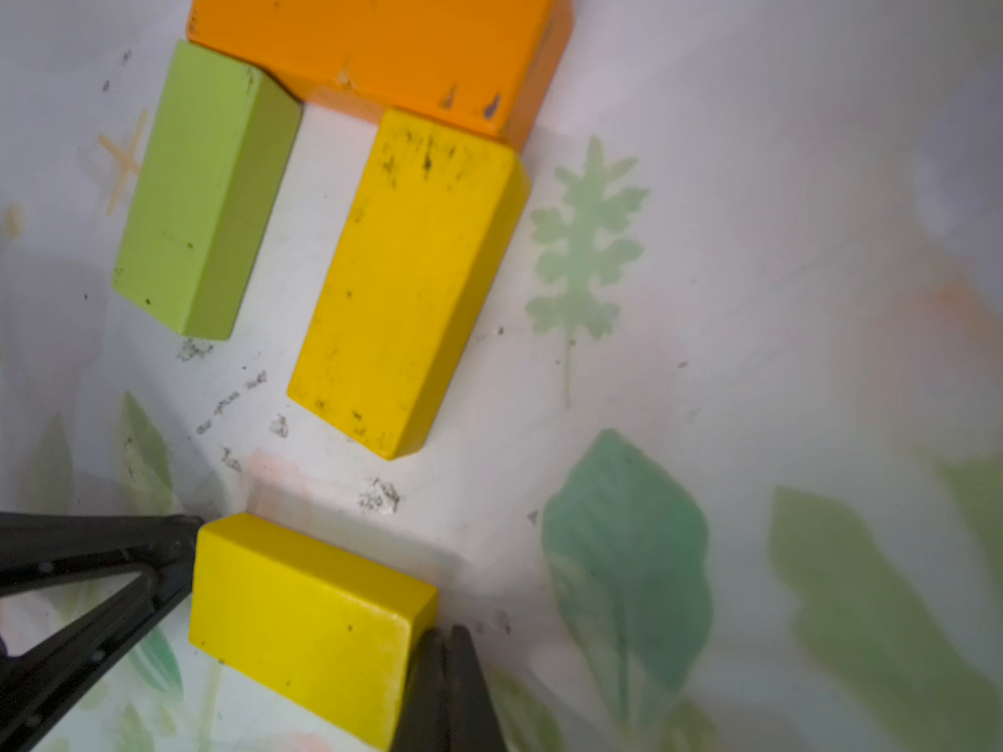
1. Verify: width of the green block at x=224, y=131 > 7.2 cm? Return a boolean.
False
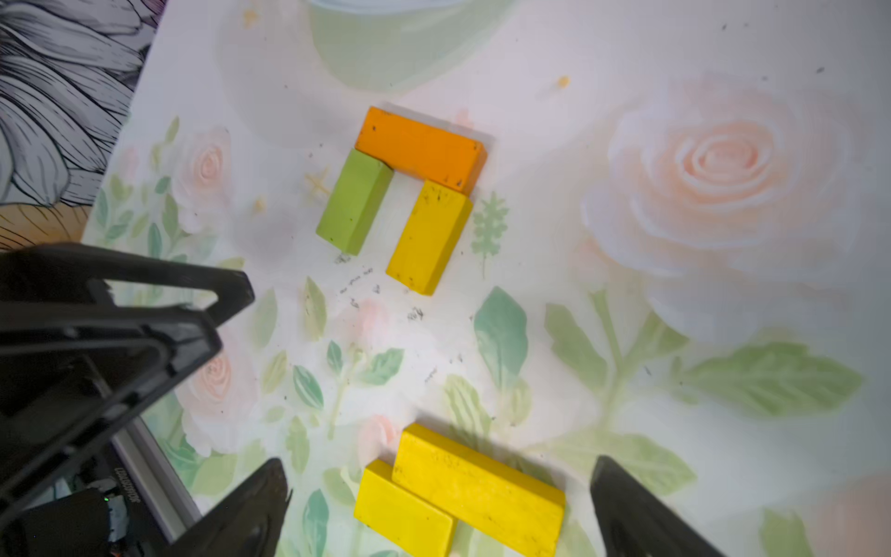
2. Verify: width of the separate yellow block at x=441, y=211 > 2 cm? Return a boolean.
True
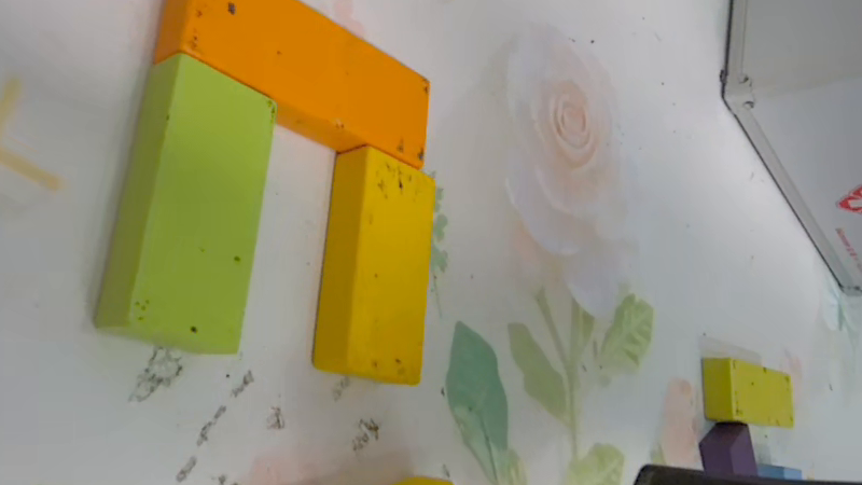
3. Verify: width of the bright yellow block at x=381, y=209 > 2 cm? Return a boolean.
True
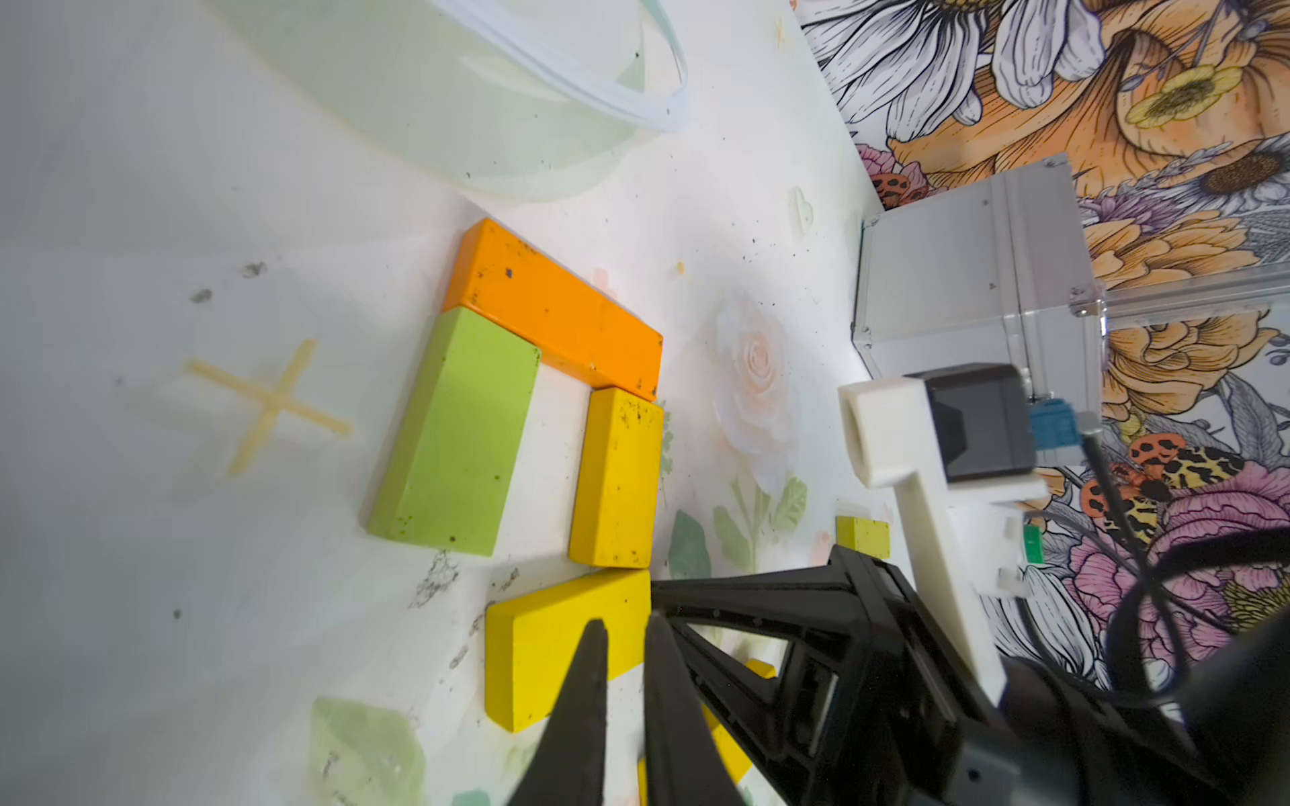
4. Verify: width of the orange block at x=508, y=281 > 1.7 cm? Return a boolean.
True
